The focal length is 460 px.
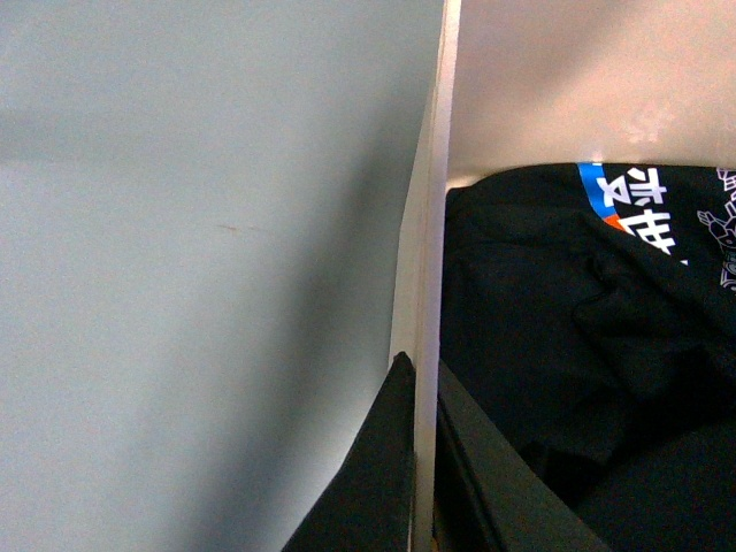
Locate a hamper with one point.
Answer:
(428,230)

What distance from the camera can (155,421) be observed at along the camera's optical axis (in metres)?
0.299

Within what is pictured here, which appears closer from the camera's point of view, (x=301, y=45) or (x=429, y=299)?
(x=429, y=299)

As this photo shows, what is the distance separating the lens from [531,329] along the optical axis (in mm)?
268

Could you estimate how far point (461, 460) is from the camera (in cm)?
6.8

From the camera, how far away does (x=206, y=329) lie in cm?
32.1

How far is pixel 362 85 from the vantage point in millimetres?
382

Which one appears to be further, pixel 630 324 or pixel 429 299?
pixel 630 324

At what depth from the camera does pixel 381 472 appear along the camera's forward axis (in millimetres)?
65

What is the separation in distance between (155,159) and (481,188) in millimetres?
254

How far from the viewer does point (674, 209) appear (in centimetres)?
27.0

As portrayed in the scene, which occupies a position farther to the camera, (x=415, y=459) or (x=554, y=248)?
(x=554, y=248)

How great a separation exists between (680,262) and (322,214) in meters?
0.239

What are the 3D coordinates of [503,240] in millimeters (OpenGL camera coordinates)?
(82, 25, -279)

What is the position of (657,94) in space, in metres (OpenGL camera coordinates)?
(0.138, 0.090, -0.217)

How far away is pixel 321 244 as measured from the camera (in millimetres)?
350

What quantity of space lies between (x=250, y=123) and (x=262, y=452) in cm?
25.4

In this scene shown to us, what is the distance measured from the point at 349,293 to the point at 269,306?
58 mm
